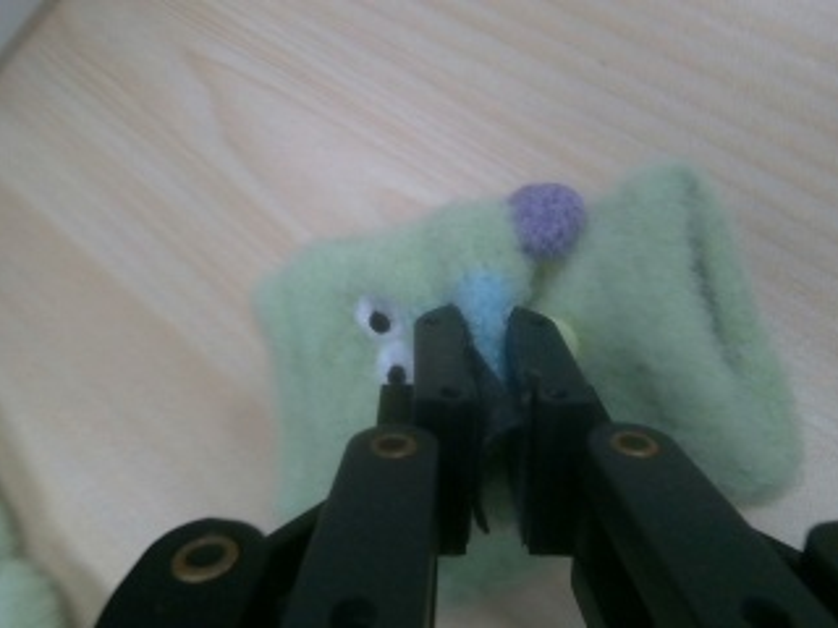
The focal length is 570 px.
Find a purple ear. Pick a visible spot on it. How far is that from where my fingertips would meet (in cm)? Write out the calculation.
Where the fingertips would meet: at (470, 357), depth: about 11.2 cm
Purple ear: at (548, 205), depth: about 12.7 cm
Forward = object depth - fingertip depth = 12.7 - 11.2 = 1.5 cm
Right of the fingertips: about 1.9 cm
Down from the fingertips: about -3.3 cm
Distance = sqrt(forward^2 + right^2 + down^2) = sqrt(1.5^2 + 1.9^2 + (-3.3)^2) = 4.1 cm
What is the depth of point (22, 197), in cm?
18.4
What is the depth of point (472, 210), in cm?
13.7
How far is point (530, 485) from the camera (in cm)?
7.7
